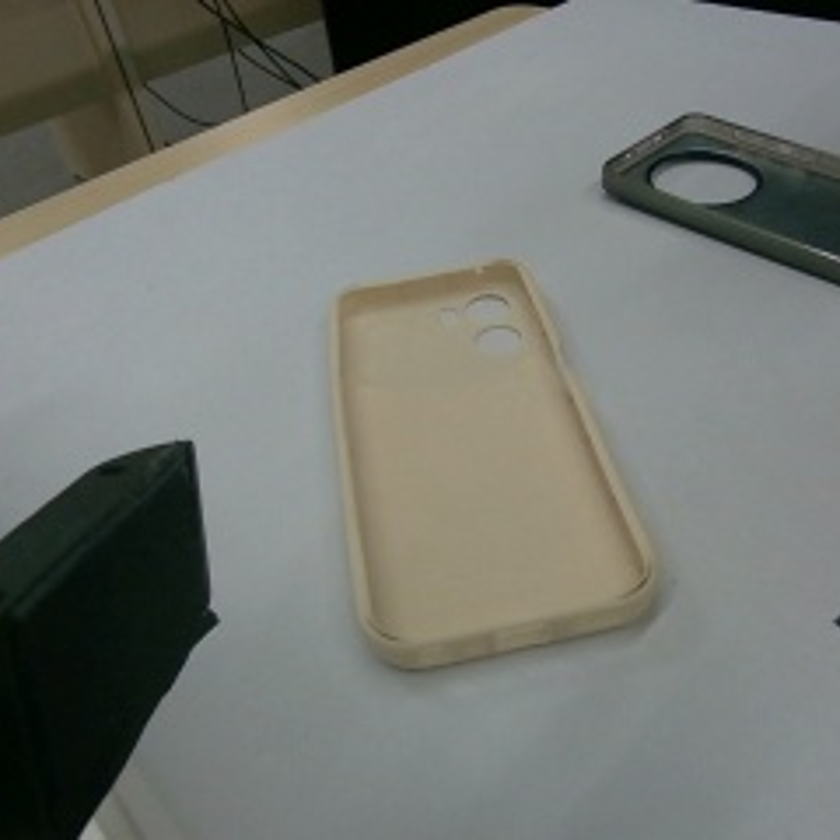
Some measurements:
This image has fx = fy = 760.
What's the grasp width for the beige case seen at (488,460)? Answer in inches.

About 3.3 in

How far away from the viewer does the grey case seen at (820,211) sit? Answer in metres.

About 0.335 m

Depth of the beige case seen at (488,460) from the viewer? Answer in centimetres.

About 24.8 cm

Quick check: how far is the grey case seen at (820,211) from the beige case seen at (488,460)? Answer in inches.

About 8.0 in

